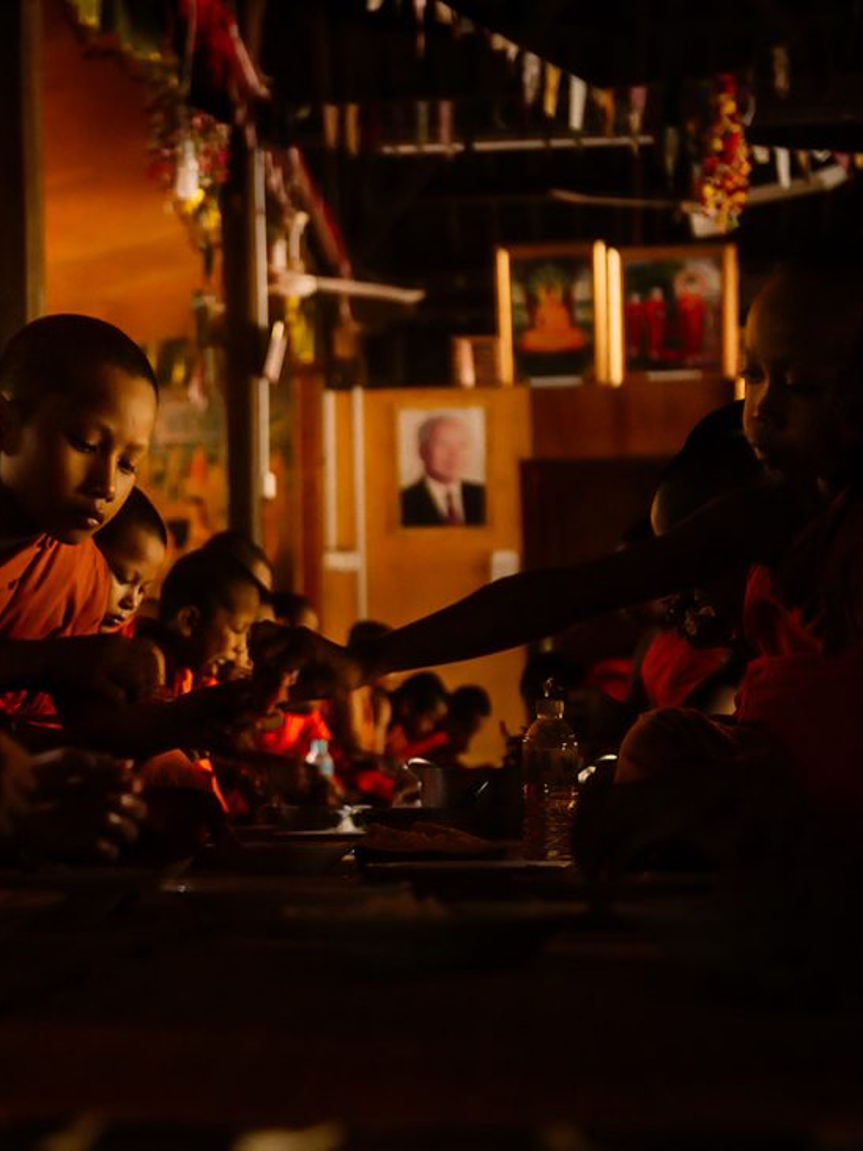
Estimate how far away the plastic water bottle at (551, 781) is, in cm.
311.7
